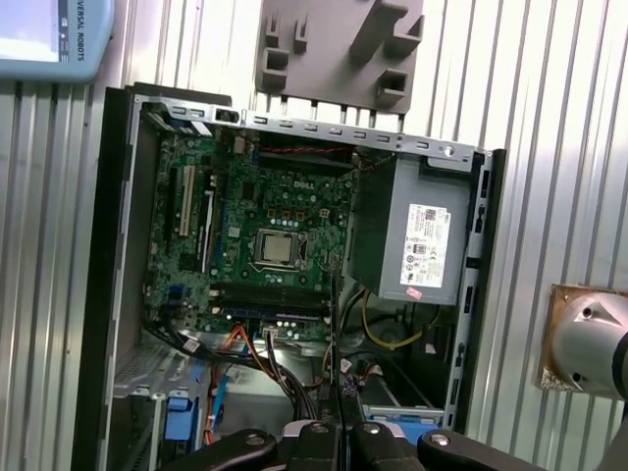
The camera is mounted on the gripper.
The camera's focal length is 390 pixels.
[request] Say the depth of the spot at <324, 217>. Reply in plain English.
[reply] The spot at <324, 217> sits 0.502 m from the camera.
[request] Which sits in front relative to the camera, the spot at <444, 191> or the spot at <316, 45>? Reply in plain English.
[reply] Out of the spot at <444, 191> and the spot at <316, 45>, closest to the camera is the spot at <444, 191>.
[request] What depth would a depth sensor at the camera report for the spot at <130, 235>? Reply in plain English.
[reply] Along the camera's viewing axis, the spot at <130, 235> is 0.410 m out.
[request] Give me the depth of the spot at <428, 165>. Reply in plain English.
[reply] The camera is separated from the spot at <428, 165> by 0.359 m.
